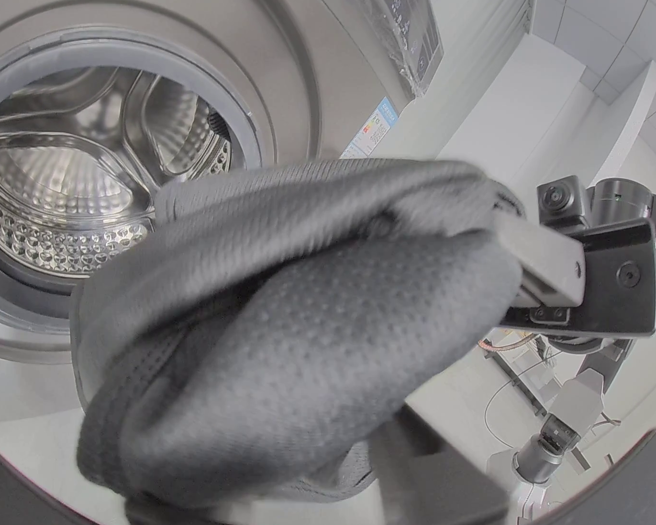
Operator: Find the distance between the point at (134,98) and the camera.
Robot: 28.3 cm.
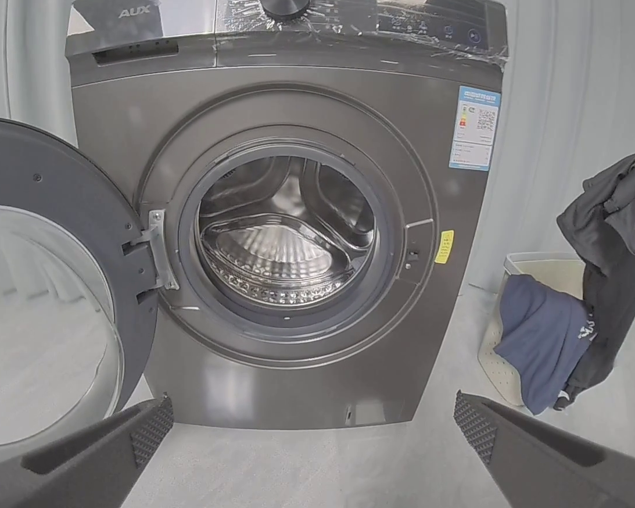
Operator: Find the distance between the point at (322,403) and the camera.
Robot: 60.0 cm.
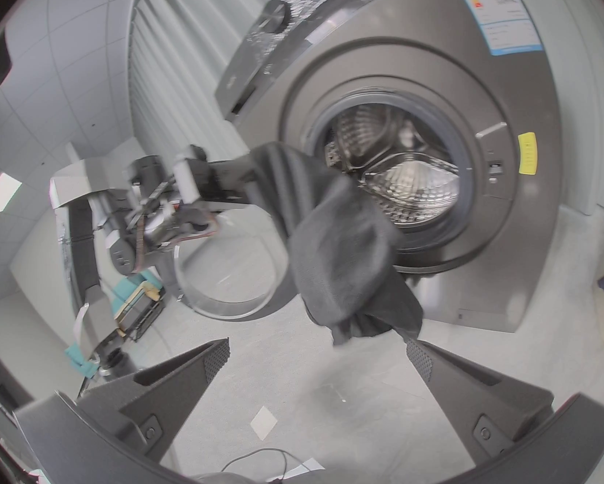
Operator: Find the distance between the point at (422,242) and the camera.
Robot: 34.0 cm.
